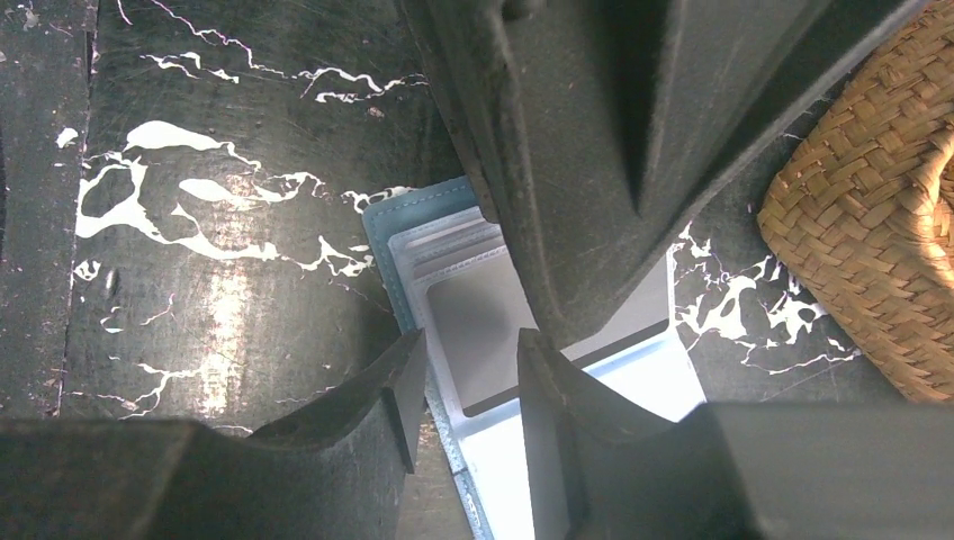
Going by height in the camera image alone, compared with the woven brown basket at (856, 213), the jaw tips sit lower.
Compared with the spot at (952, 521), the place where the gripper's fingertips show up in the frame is higher.
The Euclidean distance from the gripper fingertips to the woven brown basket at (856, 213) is 6 in.
